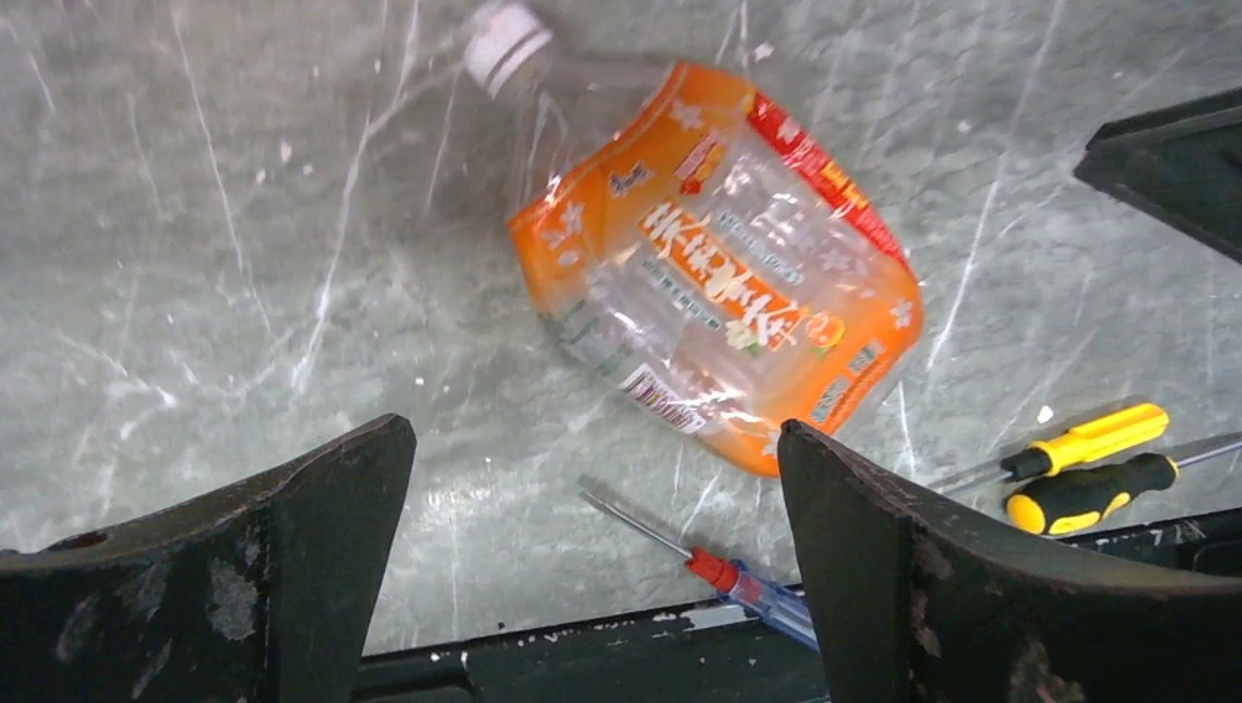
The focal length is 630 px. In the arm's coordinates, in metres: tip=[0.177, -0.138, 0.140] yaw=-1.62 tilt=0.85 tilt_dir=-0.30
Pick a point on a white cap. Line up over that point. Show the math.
White cap: at (510, 32)
Where the gripper would land: (525, 376)
Offset right in the picture ≈ -0.011 m
Offset up in the picture ≈ 0.123 m
Picture right, in the arm's axes = (cos(yaw), sin(yaw)) = (cos(-1.62), sin(-1.62)) = (-0.049, -0.999)
Picture up, in the arm's axes = (-sin(yaw), cos(yaw)) = (0.999, -0.049)
Move = offset right * picture right + offset up * picture up = -0.011 * (-0.049, -0.999) + 0.123 * (0.999, -0.049) = (0.123, 0.005) m
Goal = tip + move = (0.177, -0.138) + (0.123, 0.005) = (0.300, -0.133) m
Distance to move = sqrt(0.123^2 + 0.005^2) = 0.123 m
Lined up to begin with (within 0.02 m)? 0.123 >= 0.02, so no
